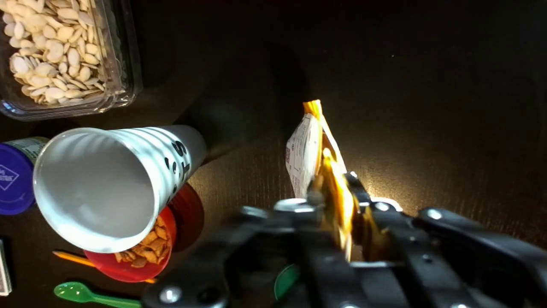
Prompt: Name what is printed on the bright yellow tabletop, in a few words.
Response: The tabletop is dark, not yellow.

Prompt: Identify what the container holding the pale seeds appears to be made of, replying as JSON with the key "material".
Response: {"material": "clear plastic"}

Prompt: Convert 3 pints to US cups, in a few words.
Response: 6 US cups

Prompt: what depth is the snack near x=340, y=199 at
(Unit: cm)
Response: 14.9 cm.

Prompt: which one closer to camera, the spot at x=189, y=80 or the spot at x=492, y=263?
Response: The spot at x=492, y=263.

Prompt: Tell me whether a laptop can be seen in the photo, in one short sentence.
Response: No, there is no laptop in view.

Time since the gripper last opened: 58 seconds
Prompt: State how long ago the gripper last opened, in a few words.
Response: 58 seconds ago

